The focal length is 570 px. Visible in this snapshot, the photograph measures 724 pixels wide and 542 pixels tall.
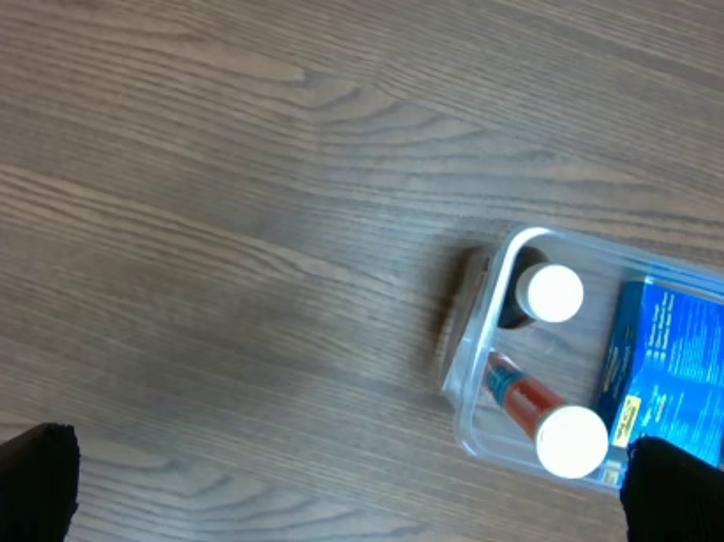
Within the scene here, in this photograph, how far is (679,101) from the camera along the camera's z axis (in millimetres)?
420

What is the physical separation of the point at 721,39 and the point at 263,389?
42.1 cm

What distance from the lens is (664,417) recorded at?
0.38 m

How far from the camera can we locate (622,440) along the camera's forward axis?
0.38 meters

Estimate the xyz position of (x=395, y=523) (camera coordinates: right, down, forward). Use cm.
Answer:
(2.3, 17.8, 40.9)

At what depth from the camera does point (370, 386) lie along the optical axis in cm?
40.3

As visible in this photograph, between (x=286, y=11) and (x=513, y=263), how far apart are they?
0.23 meters

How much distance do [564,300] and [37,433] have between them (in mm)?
258

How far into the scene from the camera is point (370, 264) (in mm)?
401

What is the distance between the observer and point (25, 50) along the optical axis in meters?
0.37

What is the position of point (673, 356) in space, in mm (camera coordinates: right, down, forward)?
(207, 56, 384)

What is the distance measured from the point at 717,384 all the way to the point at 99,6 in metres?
0.49

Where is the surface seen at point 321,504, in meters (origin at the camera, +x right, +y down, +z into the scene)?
(-0.029, 0.163, 0.403)

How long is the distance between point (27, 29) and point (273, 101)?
0.17 meters

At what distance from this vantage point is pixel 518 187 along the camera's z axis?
0.41 meters

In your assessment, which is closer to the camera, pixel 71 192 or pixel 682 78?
pixel 71 192

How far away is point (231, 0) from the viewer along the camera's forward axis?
1.262 feet

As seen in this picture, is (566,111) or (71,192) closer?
(71,192)

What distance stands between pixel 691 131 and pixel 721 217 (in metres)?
0.07

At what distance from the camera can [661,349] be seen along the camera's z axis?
1.258ft
